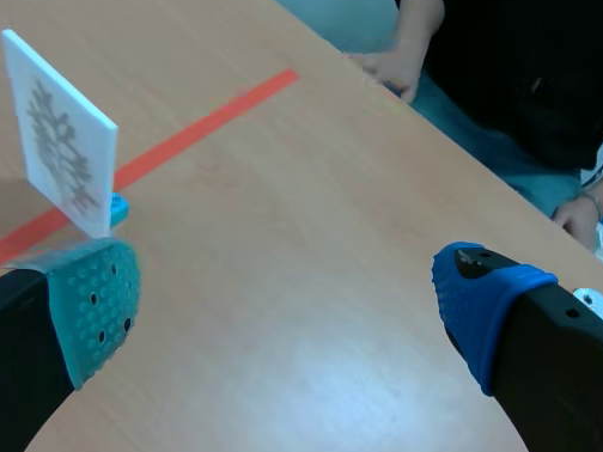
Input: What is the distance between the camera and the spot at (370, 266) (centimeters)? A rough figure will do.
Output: 47 centimeters
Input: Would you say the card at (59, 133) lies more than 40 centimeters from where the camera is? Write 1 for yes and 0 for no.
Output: 0
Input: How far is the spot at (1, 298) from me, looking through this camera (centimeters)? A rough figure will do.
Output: 9 centimeters
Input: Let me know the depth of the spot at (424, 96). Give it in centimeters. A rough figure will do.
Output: 85 centimeters
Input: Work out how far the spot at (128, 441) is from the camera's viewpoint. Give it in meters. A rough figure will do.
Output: 0.33 meters
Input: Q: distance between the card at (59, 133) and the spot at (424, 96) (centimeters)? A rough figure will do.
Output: 68 centimeters
